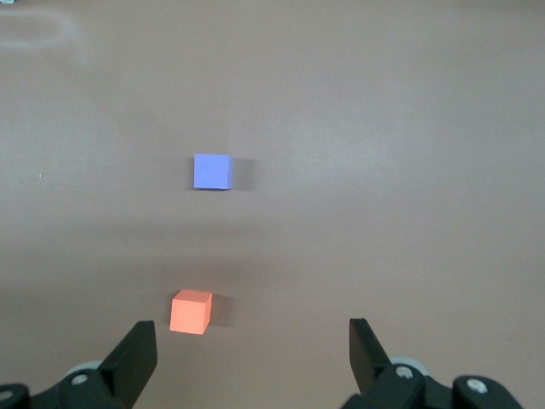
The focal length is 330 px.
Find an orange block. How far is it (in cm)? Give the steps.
Position in the image: (192, 306)
Edge pixels: (188, 332), (193, 290)
Apparent span = √((193 − 188)² + (332 − 290)²) = 42 px
Actual span ≈ 7.6 cm
Distance from the camera = focal length × actual span ÷ apparent span = 330 × 7.6 ÷ 42 = 59.7 cm
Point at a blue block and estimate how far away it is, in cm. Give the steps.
Position in the image: (213, 168)
Edge pixels: (194, 170), (232, 172)
Apparent span = √((232 − 194)² + (172 − 170)²) = 38 px
Actual span ≈ 6.5 cm
Distance from the camera = focal length × actual span ÷ apparent span = 330 × 6.5 ÷ 38 = 56.4 cm
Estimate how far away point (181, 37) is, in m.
0.61
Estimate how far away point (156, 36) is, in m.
0.62
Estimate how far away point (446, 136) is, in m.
0.62
